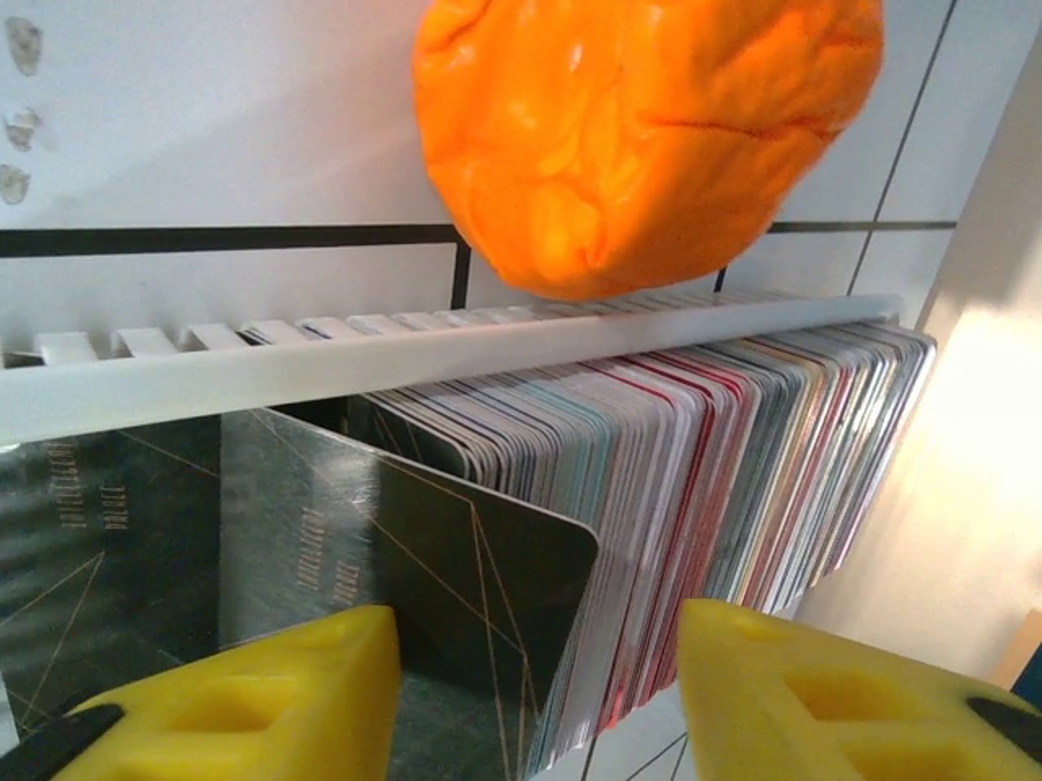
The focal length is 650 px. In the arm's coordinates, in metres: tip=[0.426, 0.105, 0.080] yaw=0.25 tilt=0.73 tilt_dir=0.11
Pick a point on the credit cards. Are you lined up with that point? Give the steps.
Credit cards: at (733, 472)
Where the gripper would land if it went straight down: (330, 446)
Gap right in the image ≈ 0.058 m
Gap up in the image ≈ -0.004 m
Image right, in the arm's axes = (cos(yaw), sin(yaw)) = (cos(0.25), sin(0.25)) = (0.969, 0.247)
Image up, in the arm's axes = (-sin(yaw), cos(yaw)) = (-0.247, 0.969)
Move = gap right · image right + gap up · image up = 0.058 · (0.969, 0.247) + (-0.004) · (-0.247, 0.969) = (0.057, 0.010) m
New position = tip + move = (0.426, 0.105) + (0.057, 0.010) = (0.483, 0.115) m
Distance to move = √(0.057² + 0.010²) = 0.058 m
Lined up (within 0.02 m)? 0.058 ≥ 0.02, so no
